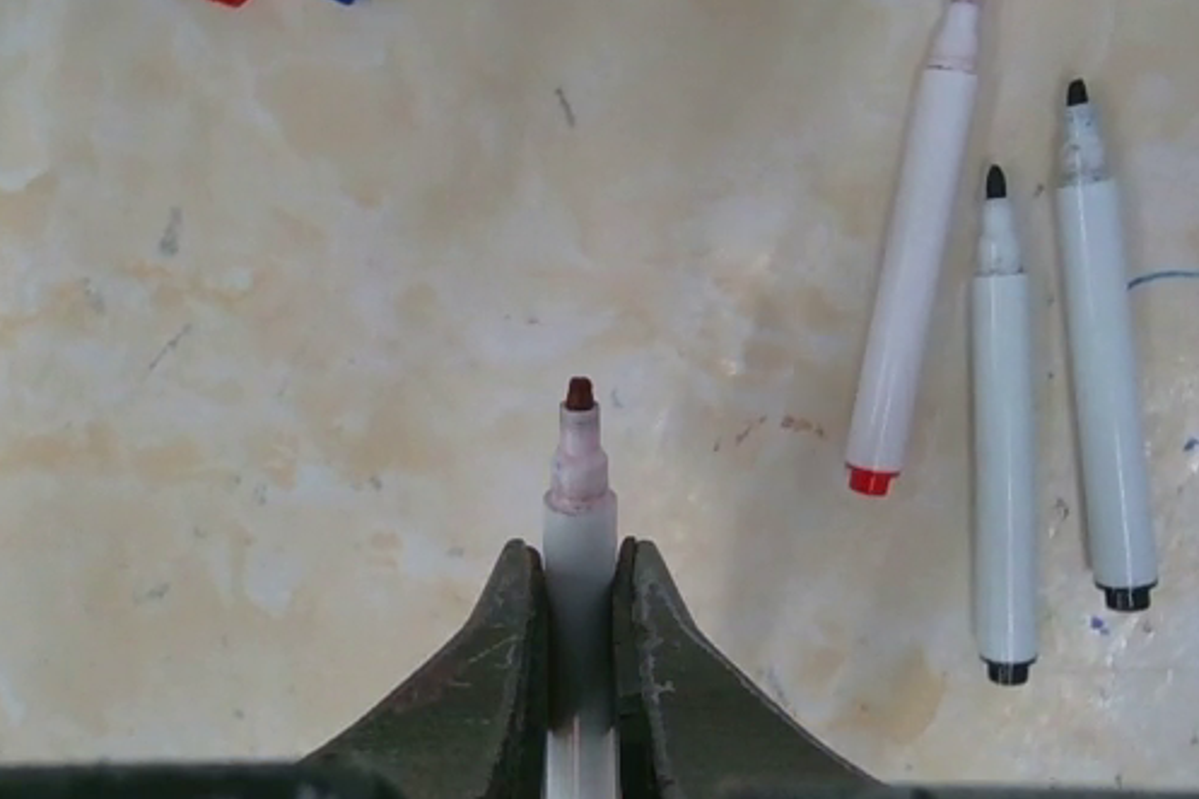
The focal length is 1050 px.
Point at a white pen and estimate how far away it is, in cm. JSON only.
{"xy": [1084, 201], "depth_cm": 16.3}
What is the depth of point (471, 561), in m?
0.214
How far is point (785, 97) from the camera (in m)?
0.180
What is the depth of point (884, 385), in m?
0.178
